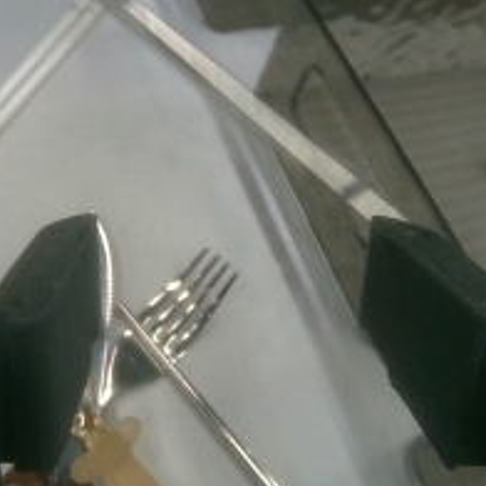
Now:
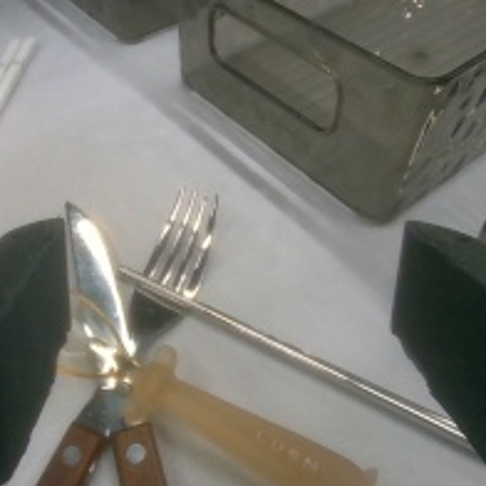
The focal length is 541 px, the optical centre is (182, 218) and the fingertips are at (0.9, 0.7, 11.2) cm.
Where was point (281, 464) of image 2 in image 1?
out of view
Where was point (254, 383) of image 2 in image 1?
[204, 485]
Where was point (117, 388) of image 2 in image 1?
[76, 437]
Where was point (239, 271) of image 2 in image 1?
[228, 346]
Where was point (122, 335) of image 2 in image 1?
[100, 379]
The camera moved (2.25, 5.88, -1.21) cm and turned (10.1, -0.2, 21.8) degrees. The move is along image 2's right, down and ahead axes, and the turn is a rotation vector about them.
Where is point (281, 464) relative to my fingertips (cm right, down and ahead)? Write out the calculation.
In image 1: out of view, so can't triangulate
Depth by eye ≈ 15.9 cm
Right of the camera = (x - centre x) × depth / focal length = (281 - 182) × 15.9 / 541 = 2.9 cm
Down from the camera = (y - centre y) × depth / focal length = (464 - 218) × 15.9 / 541 = 7.2 cm
Offset = (right, down, depth) - fingertips = (2.9, 7.2, 15.9) - (0.9, 0.7, 11.2) = (2.0, 6.5, 4.7) cm
Would the fingertips close on that exact spot? no
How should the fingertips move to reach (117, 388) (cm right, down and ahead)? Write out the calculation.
In image 1: (76, 437)
Lens distortion: small
Corrected for the turn = (76, 437) rotated by (-10.1, 0.2, -21.8) degrees = (184, 583)
Parallax in y = 583 - 388 = 195 px
Pixels from centre = 583 - 218 = 365 px
Depth = (focal length × move down - pixels from centre × move ahead) / parallax = (541 × 5.88 - 365 × (-1.21)) / 195 = (3181.08 - (-441.65)) / 195 = 3622.73 / 195 = 18.6 cm
Right of the camera = (x - centre x) × depth / focal length = (117 - 182) × 18.6 / 541 = -2.2 cm
Down from the camera = (y - centre y) × depth / focal length = (388 - 218) × 18.6 / 541 = 5.8 cm
Offset = (right, down, depth) - fingertips = (-2.2, 5.8, 18.6) - (0.9, 0.7, 11.2) = (-3.1, 5.1, 7.4) cm
Would the fingertips close on that exact spot? no
